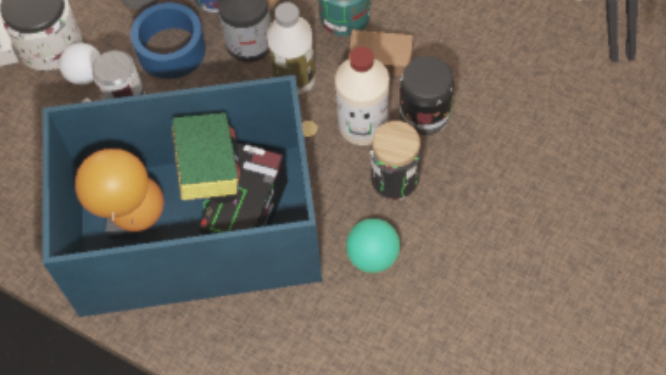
Please report the distance between the lens and the bottle at x=244, y=18. I'd estimate 144 cm.
Please report the distance between the lens and the jar at x=426, y=95. I'd estimate 138 cm.
Please report the distance between the lens and the sponge at x=204, y=156. I'd estimate 128 cm.
Please report the distance between the lens and the spot at x=279, y=120. I'd estimate 139 cm.
Please report the distance between the lens and the spot at x=160, y=279. I'd estimate 130 cm.
Please report the distance between the lens and the spot at x=177, y=128. I'd estimate 130 cm.
